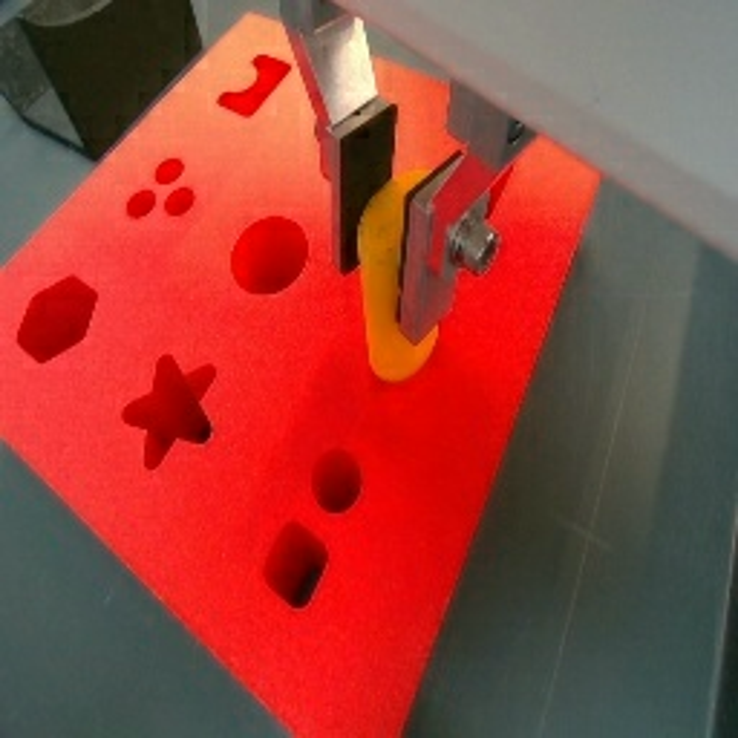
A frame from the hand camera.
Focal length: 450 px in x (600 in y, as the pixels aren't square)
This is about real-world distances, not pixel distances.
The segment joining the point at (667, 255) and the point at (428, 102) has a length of 14.9 centimetres.
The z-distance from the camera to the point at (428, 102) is 23.4 centimetres.
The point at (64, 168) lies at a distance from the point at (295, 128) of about 19.5 centimetres.
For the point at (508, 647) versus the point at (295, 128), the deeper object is the point at (295, 128).
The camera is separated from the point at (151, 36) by 32.7 centimetres.
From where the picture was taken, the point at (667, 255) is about 25.1 centimetres away.
